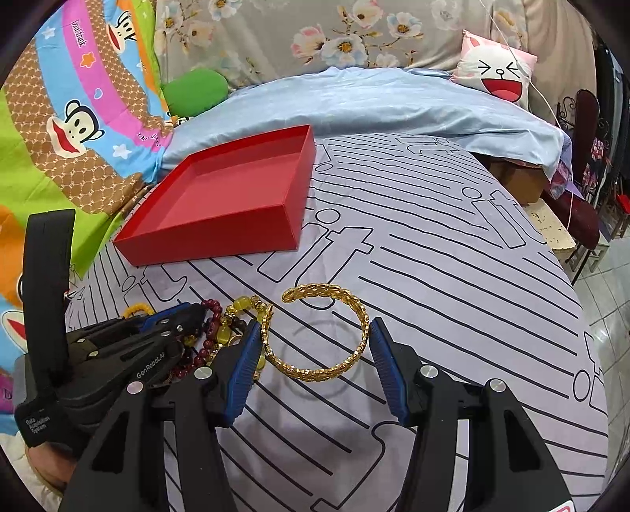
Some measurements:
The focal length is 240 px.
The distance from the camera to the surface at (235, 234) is 21 centimeters.
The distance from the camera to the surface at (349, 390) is 14 centimeters.
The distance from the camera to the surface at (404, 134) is 38 centimeters.
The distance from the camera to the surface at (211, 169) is 40 centimeters.
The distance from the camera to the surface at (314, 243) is 23 centimeters.
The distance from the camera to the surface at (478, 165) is 29 centimeters.
